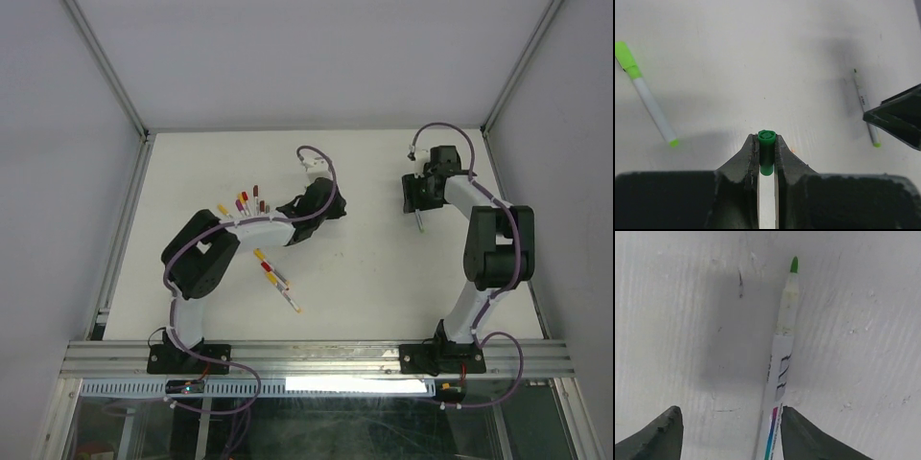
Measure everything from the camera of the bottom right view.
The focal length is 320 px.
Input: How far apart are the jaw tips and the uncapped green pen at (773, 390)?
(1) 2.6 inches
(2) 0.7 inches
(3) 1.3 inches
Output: 3
